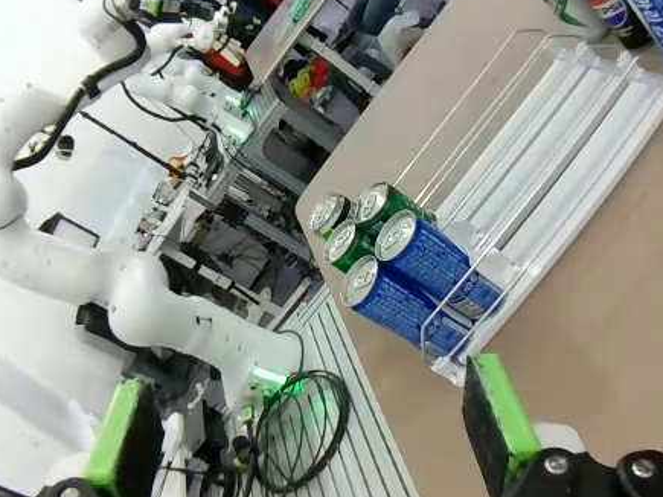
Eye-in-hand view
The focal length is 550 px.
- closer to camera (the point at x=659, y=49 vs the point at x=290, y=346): The point at x=659, y=49.
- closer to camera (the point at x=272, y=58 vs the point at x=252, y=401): The point at x=252, y=401.
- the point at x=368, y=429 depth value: 832 millimetres.
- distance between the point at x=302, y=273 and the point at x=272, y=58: 1228 millimetres.
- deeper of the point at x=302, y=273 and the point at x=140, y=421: The point at x=302, y=273.
